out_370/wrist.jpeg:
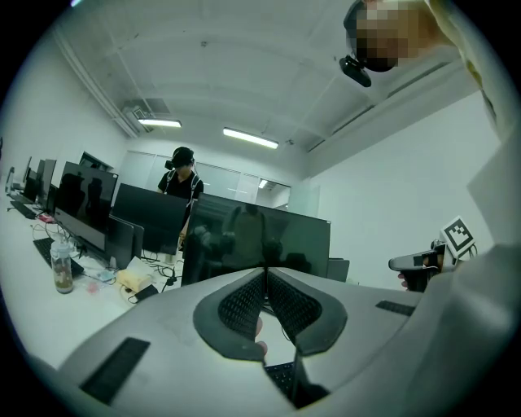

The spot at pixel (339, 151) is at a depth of 231 cm.
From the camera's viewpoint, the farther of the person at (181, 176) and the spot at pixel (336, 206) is the spot at pixel (336, 206).
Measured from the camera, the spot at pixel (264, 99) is 205 cm away.
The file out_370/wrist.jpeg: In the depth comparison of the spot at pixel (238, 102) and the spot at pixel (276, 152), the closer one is the spot at pixel (238, 102).
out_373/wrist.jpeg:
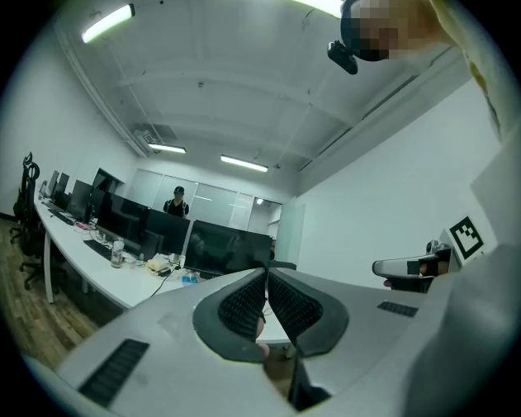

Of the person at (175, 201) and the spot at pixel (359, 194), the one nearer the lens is the spot at pixel (359, 194).
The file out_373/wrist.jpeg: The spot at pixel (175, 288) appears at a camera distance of 60 cm.
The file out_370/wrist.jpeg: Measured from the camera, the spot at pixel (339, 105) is 173 cm away.
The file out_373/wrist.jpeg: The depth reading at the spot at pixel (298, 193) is 387 cm.
